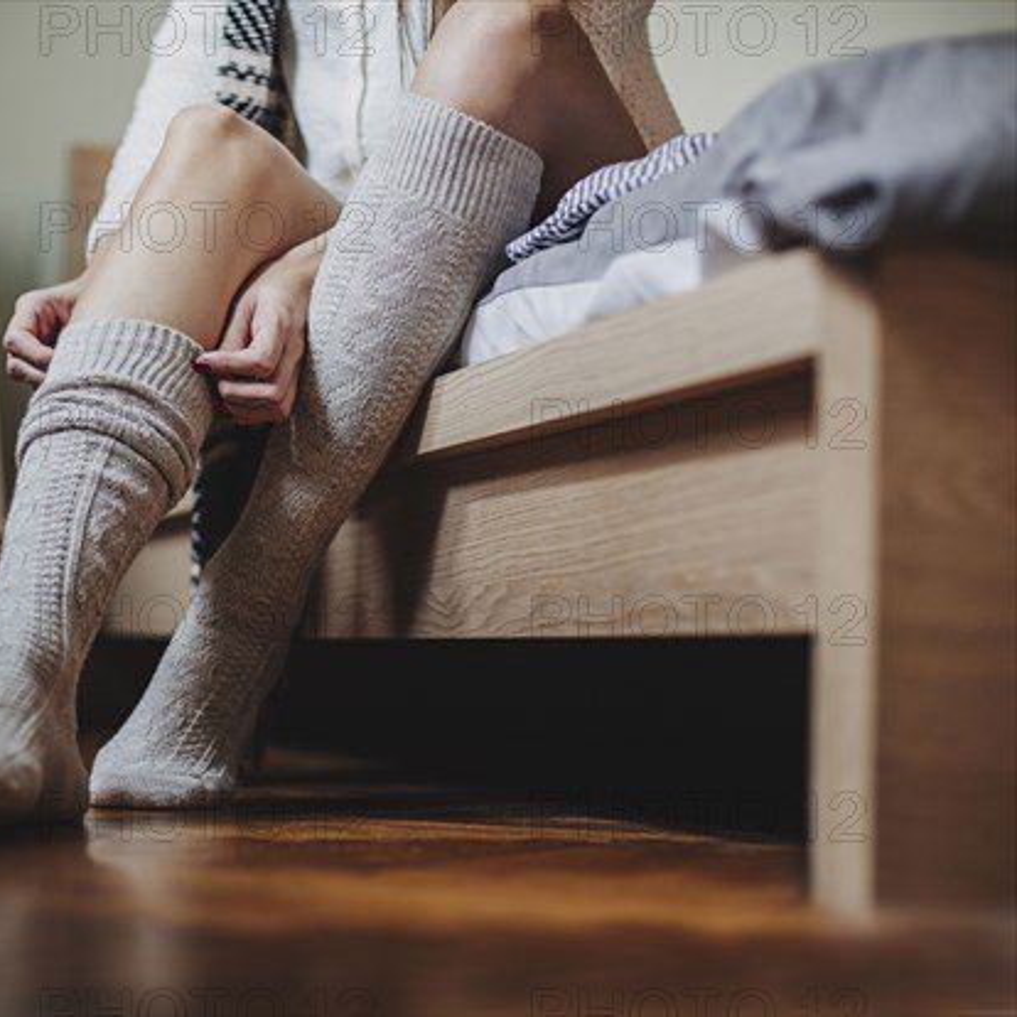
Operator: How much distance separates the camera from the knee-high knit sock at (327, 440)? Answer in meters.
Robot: From where the picture was taken, the knee-high knit sock at (327, 440) is about 1.74 m away.
